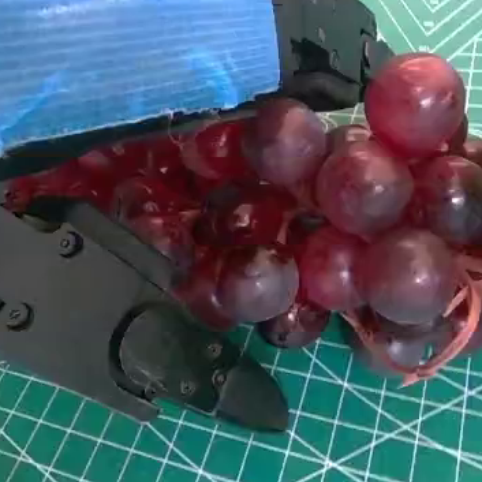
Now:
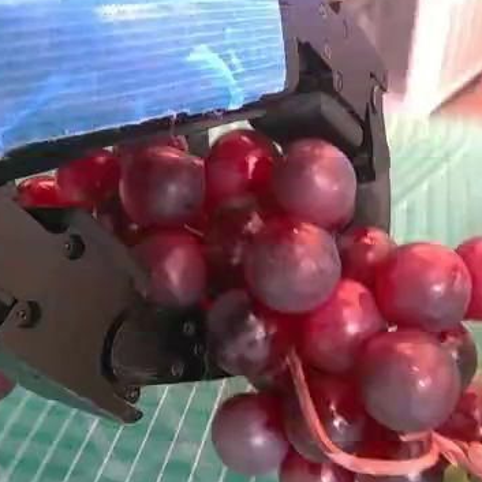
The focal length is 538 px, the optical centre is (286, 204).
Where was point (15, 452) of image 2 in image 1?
hidden
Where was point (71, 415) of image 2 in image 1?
hidden
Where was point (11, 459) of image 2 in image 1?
hidden
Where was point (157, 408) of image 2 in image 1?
hidden
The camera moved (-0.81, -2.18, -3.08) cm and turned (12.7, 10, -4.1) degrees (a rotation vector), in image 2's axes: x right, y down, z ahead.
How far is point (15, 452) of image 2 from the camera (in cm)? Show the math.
In image 1: hidden, so can't triangulate
Estimated depth ≈ 17.0 cm
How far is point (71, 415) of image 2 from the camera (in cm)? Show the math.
In image 1: hidden, so can't triangulate
Estimated depth ≈ 18.0 cm
